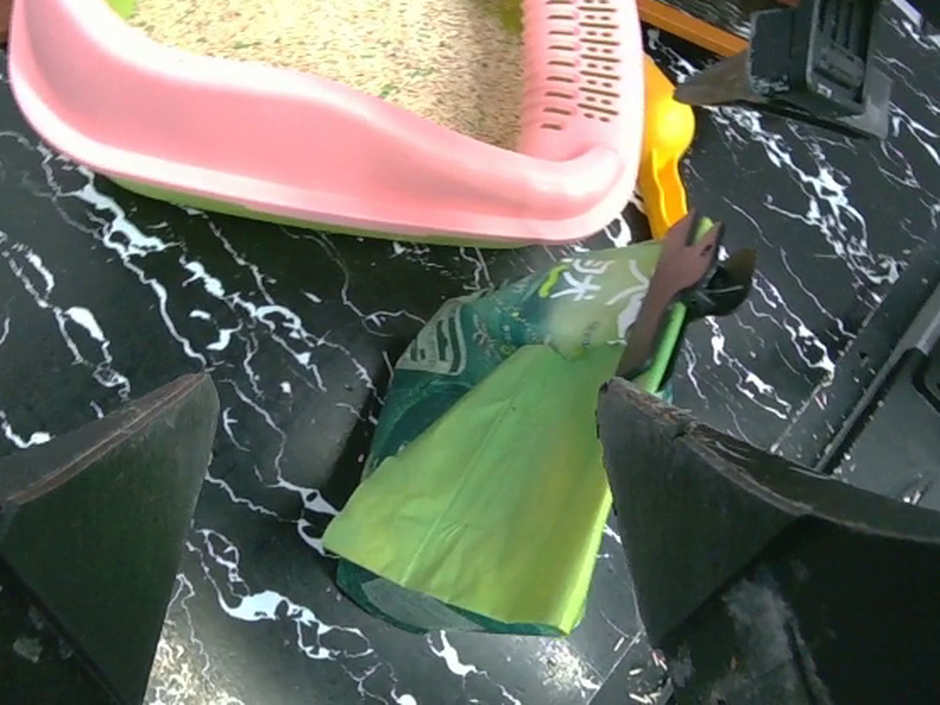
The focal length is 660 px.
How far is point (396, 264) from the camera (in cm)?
43.9
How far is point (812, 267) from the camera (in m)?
0.521
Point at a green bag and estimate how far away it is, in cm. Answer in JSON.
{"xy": [469, 528], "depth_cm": 22.6}
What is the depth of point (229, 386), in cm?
39.1
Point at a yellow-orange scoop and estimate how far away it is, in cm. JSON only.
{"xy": [668, 120], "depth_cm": 47.9}
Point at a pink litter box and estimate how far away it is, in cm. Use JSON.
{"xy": [251, 139], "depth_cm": 31.6}
